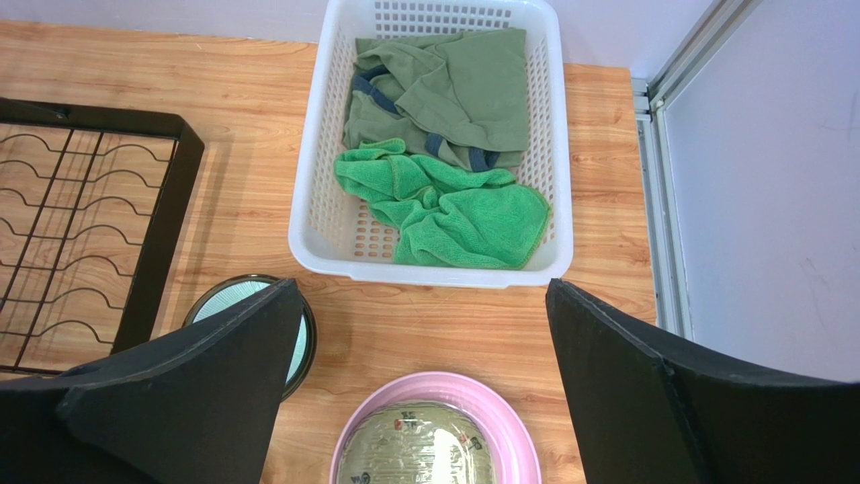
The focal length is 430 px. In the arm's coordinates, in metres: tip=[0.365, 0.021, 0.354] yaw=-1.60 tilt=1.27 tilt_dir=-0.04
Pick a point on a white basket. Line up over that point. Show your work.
White basket: pixel (341, 244)
Spot straight below the gripper: (412, 373)
Error right in the picture ≈ -0.080 m
Error up in the picture ≈ 0.138 m
Picture right, in the arm's axes = (cos(yaw), sin(yaw)) = (cos(-1.60), sin(-1.60)) = (-0.029, -1.000)
Picture up, in the arm's axes = (-sin(yaw), cos(yaw)) = (1.000, -0.029)
Move = error right * picture right + error up * picture up = -0.080 * (-0.029, -1.000) + 0.138 * (1.000, -0.029) = (0.140, 0.076) m
Target = tip + move = (0.365, 0.021) + (0.140, 0.076) = (0.505, 0.097) m
Distance to move = sqrt(0.140^2 + 0.076^2) = 0.159 m
Already lined up (within 0.02 m)? 0.159 >= 0.02, so no
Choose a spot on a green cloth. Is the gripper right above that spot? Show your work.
Green cloth: pixel (470, 217)
Spot straight below the gripper: (412, 373)
Error right in the picture ≈ 0.059 m
Error up in the picture ≈ 0.153 m
Picture right, in the arm's axes = (cos(yaw), sin(yaw)) = (cos(-1.60), sin(-1.60)) = (-0.029, -1.000)
Picture up, in the arm's axes = (-sin(yaw), cos(yaw)) = (1.000, -0.029)
Move = error right * picture right + error up * picture up = 0.059 * (-0.029, -1.000) + 0.153 * (1.000, -0.029) = (0.151, -0.063) m
Target = tip + move = (0.365, 0.021) + (0.151, -0.063) = (0.516, -0.042) m
Distance to move = sqrt(0.151^2 + (-0.063)^2) = 0.164 m
Lined up (within 0.02 m)? 0.164 >= 0.02, so no
